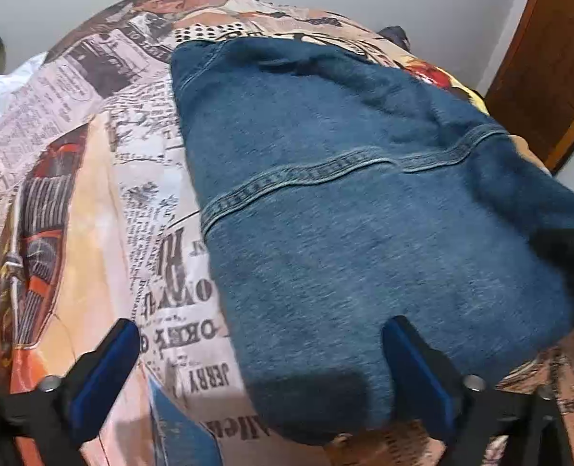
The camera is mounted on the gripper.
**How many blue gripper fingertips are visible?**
Two fingertips

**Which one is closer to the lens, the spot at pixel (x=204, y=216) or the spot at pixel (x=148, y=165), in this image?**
The spot at pixel (x=204, y=216).

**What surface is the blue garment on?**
A newspaper-print bedspread

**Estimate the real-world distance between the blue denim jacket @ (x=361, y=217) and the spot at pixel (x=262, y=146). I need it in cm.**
~7.0 cm.

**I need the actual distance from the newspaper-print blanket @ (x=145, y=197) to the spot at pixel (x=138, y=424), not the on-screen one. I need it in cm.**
~18.1 cm.

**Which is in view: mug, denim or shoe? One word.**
Denim

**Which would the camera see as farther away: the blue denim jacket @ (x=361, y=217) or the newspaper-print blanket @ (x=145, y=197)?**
The newspaper-print blanket.

